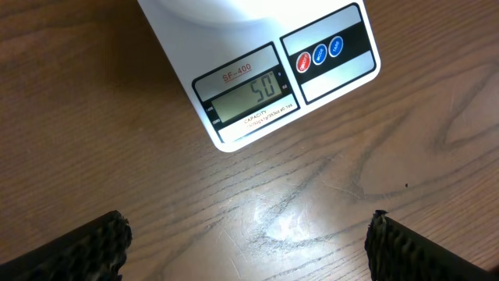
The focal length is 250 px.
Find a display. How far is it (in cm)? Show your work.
Position in the image: (248, 97)
Opposite edges: (217, 112), (276, 83)
Apparent span = √((276 − 217)² + (112 − 83)²) = 66 px
Real span ≈ 5.0 cm
Distance from the camera = focal length × real span / apparent span = 250 × 5.0 / 66 = 18.9 cm
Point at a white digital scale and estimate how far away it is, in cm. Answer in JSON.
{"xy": [269, 57], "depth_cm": 18.7}
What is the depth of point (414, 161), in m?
0.239
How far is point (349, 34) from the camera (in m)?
0.195
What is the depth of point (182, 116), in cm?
20.4
